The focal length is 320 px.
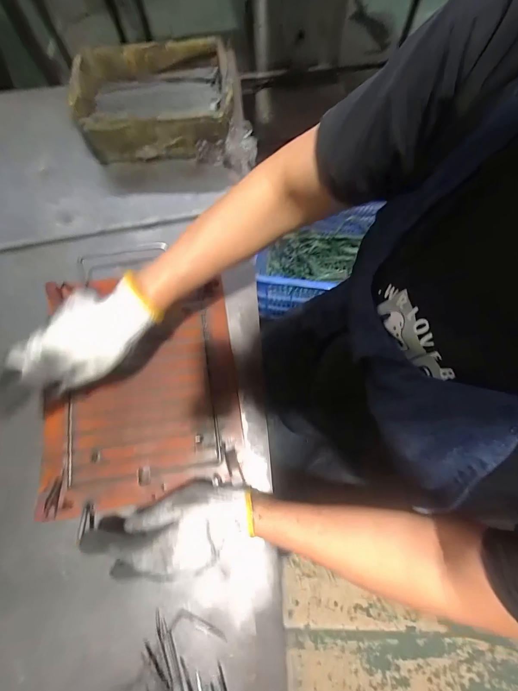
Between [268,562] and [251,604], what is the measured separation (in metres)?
0.045

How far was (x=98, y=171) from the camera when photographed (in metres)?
0.533

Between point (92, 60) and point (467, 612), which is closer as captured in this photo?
point (467, 612)

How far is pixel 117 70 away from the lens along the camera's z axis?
22.60 inches

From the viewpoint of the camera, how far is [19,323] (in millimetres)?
462

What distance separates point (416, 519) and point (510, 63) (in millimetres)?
334

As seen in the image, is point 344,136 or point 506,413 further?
point 344,136

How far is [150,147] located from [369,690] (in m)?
1.421

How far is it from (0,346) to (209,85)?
0.529 m

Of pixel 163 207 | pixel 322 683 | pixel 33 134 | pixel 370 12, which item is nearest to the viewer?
pixel 163 207

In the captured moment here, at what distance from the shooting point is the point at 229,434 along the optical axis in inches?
15.85

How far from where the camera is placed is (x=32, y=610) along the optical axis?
0.348 meters

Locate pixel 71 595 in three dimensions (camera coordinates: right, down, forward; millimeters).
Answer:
(-210, 279, 352)

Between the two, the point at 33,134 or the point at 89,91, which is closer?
the point at 89,91

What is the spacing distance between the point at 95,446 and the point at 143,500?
9.0cm

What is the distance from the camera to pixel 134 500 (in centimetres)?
37.5

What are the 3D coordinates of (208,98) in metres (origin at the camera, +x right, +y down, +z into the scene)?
(-0.085, -0.414, 0.529)

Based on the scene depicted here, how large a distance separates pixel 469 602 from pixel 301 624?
3.086 feet

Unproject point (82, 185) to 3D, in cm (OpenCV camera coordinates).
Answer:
(-28.8, -26.1, 51.6)

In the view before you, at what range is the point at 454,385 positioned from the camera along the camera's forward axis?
21.7cm

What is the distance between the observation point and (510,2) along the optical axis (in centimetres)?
16.0

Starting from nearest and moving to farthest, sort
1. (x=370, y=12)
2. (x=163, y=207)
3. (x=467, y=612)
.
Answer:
(x=467, y=612) < (x=163, y=207) < (x=370, y=12)

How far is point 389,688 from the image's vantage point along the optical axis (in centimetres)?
88.2
